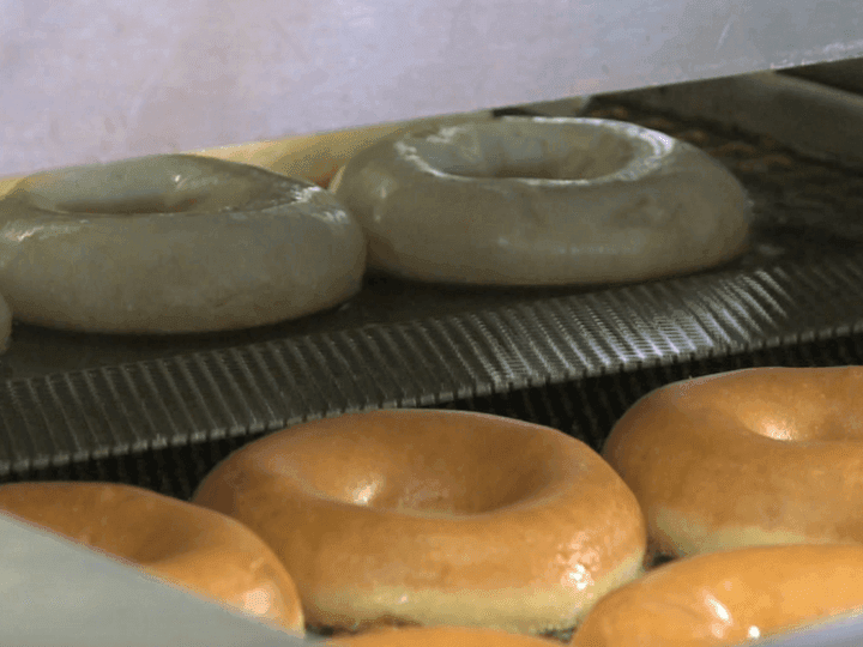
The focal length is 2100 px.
Checking: how far is the raw dough ring at (543, 205) from the golden brown doughnut at (435, 520)? -> Approx. 174 mm.
I need to know which of the golden brown doughnut at (435, 520) and the raw dough ring at (543, 205) is farther from the camera. -> The raw dough ring.
Looking at this picture, how long is the golden brown doughnut at (435, 520)? -> Approx. 81 mm.
What's the biggest dimension of the raw dough ring at (543, 205)? -> Approx. 107 mm.
